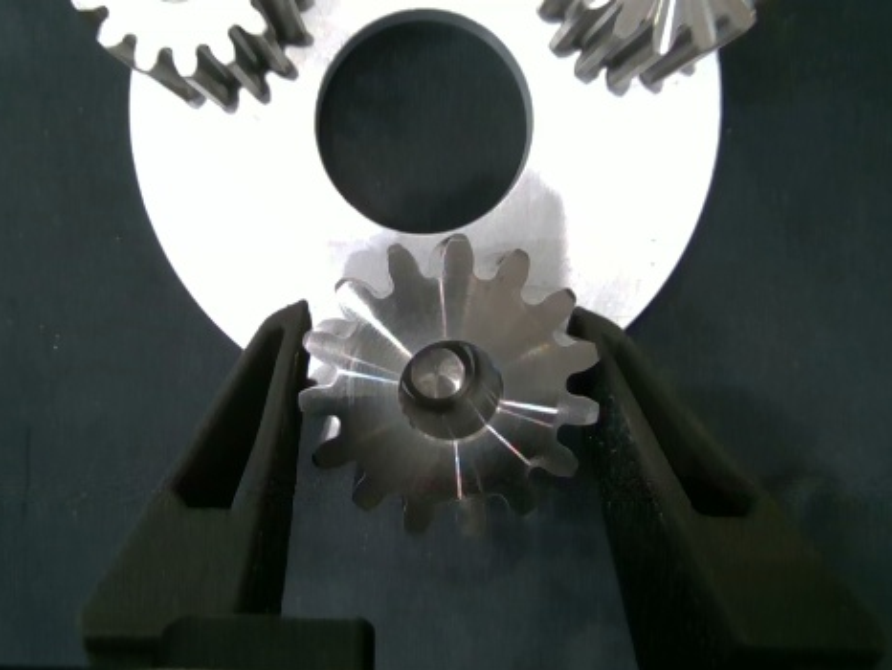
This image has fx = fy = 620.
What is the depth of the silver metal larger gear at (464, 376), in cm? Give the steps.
True size ≈ 4.8 cm
Opposite edges: (301, 406), (595, 353)
Size in pixels = sqrt((595 - 301)^2 + (406 - 353)^2) = 299 px
Depth = focal length * true size / size in pixels = 620 * 4.8 / 299 = 10.0 cm
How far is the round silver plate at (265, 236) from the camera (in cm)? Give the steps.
True size ≈ 13.6 cm
Opposite edges: (141, 180), (716, 149)
Size in pixels = sqrt((716 - 141)^2 + (180 - 149)^2) = 576 px
Depth = focal length * true size / size in pixels = 620 * 13.6 / 576 = 14.6 cm
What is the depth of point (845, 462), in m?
0.165
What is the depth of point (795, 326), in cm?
15.9
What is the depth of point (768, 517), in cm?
7.8
